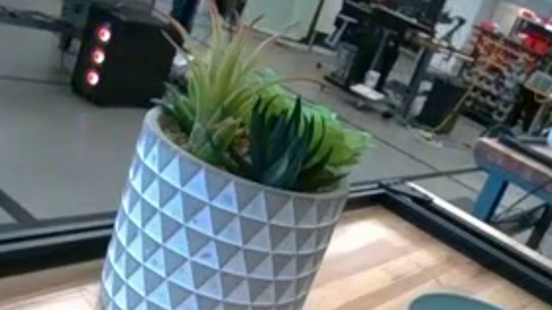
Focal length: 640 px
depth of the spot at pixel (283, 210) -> 0.35 m
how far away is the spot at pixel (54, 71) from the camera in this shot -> 4.33 m
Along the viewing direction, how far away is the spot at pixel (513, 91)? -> 5.14 m
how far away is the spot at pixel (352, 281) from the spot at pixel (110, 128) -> 3.28 m
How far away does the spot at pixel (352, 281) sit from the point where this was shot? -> 0.58 m
